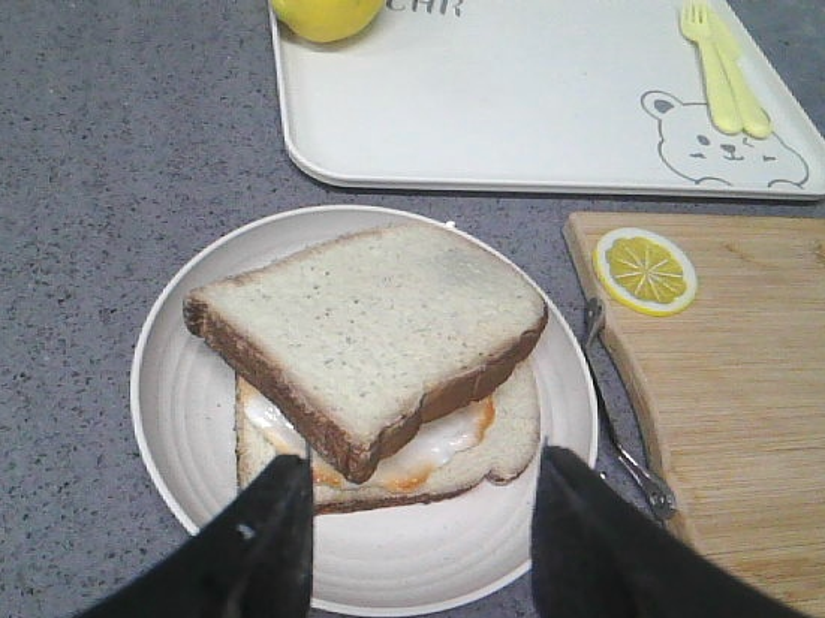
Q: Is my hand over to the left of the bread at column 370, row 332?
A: nope
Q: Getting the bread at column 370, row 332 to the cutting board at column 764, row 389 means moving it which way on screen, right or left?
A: right
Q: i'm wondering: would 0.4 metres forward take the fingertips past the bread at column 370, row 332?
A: yep
